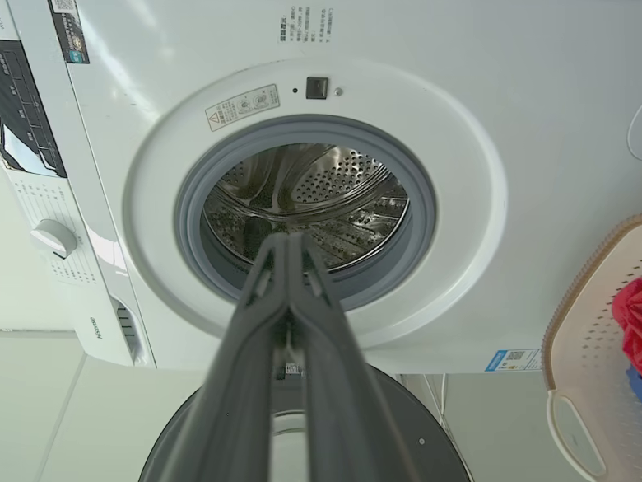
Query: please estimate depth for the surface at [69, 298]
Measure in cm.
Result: The surface at [69, 298] sits about 59.2 centimetres away.
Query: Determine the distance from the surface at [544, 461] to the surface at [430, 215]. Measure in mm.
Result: Somewhere around 641 millimetres.
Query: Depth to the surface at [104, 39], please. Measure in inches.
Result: Around 13.7 inches.
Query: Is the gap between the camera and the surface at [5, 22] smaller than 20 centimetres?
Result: No
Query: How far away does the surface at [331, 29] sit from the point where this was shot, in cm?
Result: I'd estimate 36.1 centimetres.
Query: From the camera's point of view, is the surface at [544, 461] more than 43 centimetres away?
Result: Yes
